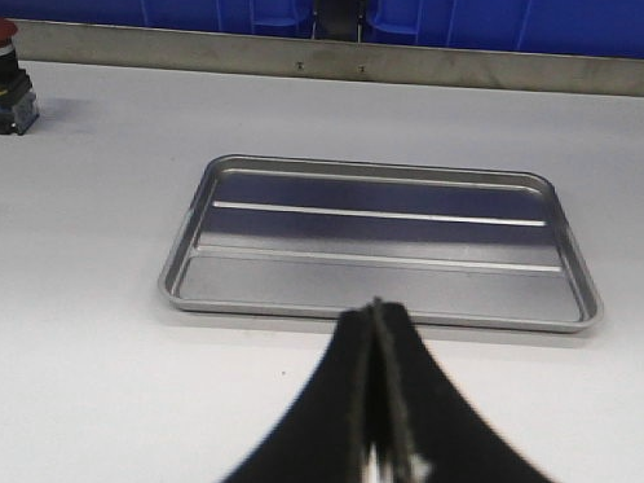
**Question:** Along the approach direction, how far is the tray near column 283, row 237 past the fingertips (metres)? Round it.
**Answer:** 0.25 m

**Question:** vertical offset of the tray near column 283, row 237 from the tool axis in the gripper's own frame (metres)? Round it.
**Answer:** Down: 0.10 m

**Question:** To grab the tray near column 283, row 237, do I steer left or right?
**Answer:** Left

